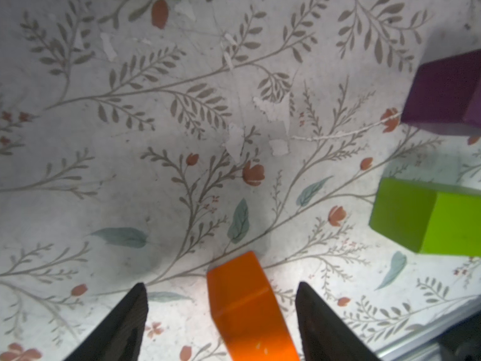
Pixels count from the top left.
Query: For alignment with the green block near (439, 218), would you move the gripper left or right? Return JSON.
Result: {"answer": "right"}
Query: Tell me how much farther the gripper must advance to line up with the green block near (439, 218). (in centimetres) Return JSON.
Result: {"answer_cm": 1.5}
